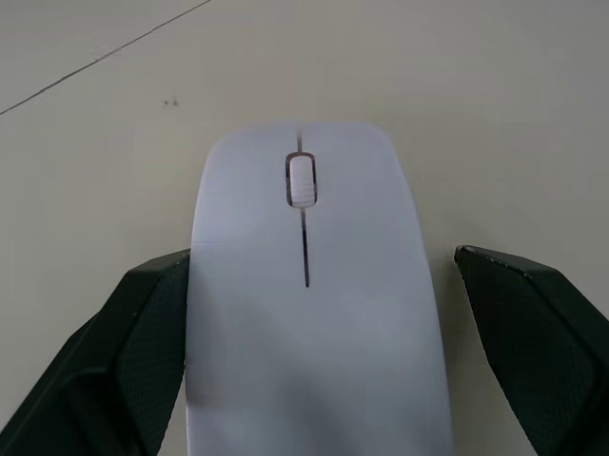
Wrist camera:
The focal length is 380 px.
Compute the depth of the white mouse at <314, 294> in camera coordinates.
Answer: Roughly 3.2 inches.
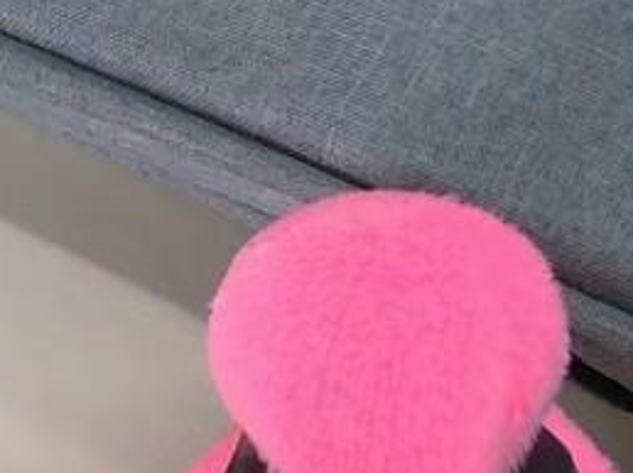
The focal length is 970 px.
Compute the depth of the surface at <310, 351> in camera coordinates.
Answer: Roughly 2.9 inches.
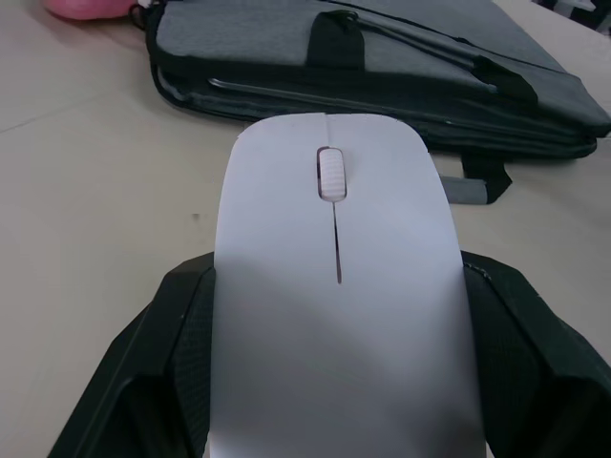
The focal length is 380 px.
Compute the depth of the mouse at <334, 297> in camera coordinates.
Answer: Roughly 3.0 inches.
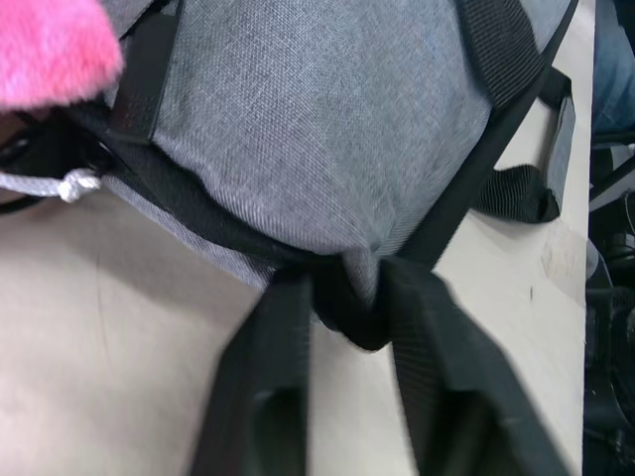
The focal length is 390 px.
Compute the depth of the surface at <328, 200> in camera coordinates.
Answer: Roughly 3.3 inches.
